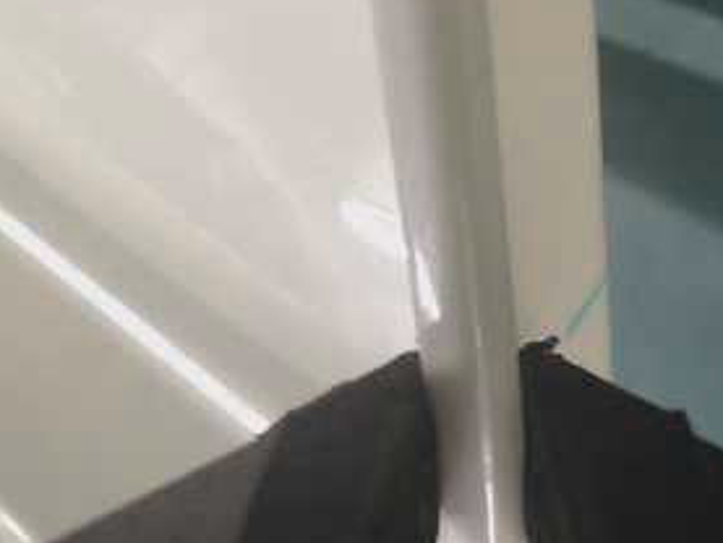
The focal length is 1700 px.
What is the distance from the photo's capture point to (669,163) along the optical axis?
1.016ft

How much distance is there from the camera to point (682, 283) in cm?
31.7

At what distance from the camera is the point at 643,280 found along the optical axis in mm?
326

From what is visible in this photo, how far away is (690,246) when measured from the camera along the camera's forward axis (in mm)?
312

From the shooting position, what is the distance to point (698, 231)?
1.015ft

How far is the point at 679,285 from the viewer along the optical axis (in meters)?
0.317
